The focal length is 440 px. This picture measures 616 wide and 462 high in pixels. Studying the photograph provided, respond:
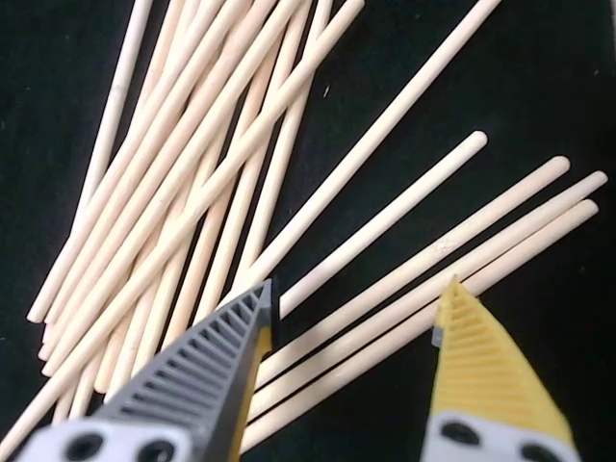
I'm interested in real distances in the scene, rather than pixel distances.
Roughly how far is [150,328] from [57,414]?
45mm

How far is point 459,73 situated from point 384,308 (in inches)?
3.27

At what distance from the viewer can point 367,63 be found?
15.4 cm

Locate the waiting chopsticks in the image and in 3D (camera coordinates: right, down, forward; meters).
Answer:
(193,164), at (-0.036, -0.022, 0.152)

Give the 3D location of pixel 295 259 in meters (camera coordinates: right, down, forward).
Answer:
(0.000, 0.011, 0.146)

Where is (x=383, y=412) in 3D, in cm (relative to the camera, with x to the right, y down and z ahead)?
(2.6, 5.7, 13.4)

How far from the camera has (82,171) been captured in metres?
0.163

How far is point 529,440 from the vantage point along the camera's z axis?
0.070 metres

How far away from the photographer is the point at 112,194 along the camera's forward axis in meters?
0.155

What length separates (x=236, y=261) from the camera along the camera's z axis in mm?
150

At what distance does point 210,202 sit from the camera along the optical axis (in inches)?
5.91

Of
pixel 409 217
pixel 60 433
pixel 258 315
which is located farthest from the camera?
pixel 409 217

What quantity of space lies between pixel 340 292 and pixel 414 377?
0.112 ft

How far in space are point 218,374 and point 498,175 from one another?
0.107 m

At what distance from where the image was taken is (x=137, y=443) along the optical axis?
69mm

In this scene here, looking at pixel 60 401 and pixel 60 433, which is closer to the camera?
pixel 60 433

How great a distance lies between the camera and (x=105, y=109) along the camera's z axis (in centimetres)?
16.6

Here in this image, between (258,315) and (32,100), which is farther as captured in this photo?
(32,100)
